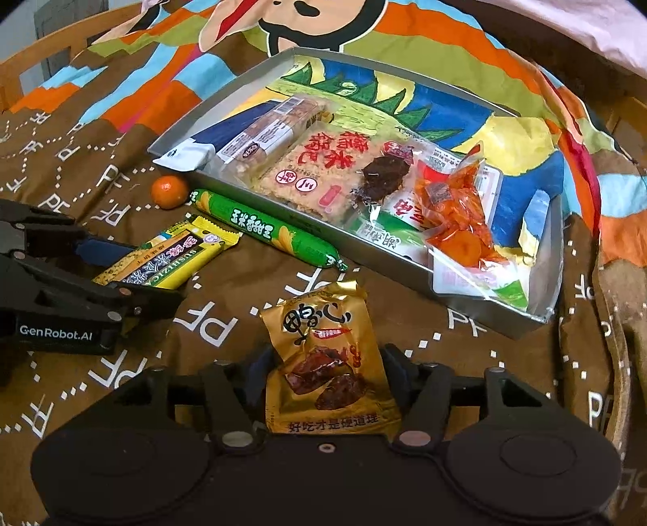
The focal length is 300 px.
1. Measure how much further back the surface at (217,200) is relative to the surface at (223,421). A rough figure will do.
15 centimetres
2. Let me know whether the surface at (500,258) is farther from the camera than 40 centimetres.
no
3. Who's closer to the camera, the surface at (400,64) or the surface at (512,247)?
the surface at (512,247)
